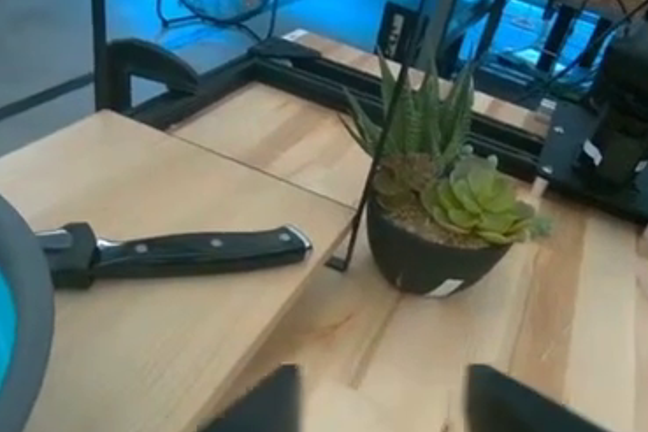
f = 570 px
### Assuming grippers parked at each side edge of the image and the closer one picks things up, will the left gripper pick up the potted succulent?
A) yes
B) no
B

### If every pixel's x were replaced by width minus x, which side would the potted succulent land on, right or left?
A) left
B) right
A

